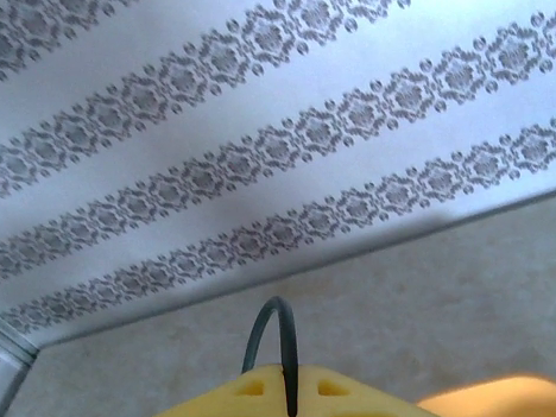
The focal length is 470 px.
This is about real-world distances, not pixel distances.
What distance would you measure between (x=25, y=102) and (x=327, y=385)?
2.132 ft

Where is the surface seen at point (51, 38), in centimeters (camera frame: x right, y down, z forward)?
(-26.7, -20.0, 55.3)

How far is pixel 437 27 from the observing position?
501 mm

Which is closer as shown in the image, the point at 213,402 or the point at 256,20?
the point at 213,402

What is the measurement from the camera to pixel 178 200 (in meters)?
0.69

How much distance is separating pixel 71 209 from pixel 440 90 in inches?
21.71

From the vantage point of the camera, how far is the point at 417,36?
0.51 metres

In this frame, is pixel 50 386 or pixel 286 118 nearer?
pixel 286 118

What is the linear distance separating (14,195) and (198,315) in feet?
1.11

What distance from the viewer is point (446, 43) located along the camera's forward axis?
1.674 feet

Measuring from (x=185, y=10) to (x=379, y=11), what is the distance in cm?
21.1

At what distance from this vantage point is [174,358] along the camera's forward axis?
0.72 meters

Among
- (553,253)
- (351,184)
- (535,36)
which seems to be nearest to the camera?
(535,36)

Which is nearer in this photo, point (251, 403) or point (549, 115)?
point (251, 403)

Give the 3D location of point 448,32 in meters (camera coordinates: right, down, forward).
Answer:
(0.184, -0.190, 0.503)

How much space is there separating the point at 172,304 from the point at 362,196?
1.296 ft

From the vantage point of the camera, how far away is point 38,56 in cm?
56.9

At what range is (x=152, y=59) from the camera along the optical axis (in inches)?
21.98

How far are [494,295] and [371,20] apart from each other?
1.115 ft

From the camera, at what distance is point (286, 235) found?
70.8 centimetres

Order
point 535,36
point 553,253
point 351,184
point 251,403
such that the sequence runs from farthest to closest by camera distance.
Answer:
point 351,184
point 553,253
point 535,36
point 251,403

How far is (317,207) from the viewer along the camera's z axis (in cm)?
67.0

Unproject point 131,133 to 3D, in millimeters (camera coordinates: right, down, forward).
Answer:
(-195, -99, 624)
